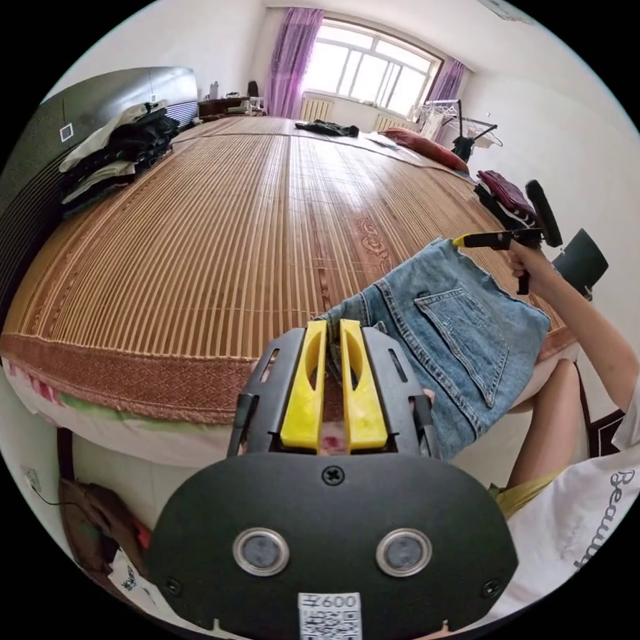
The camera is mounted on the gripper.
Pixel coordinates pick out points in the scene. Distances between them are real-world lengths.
Between the point at (391,477) and the point at (361,481), how far is it?
9mm.
How far away from the viewer does the point at (381,493) sit?
41mm.
Need depth of the point at (361,481) from the camera.
45mm.
Please tell me the depth of the point at (298,488) as seen from the camera.
44mm.
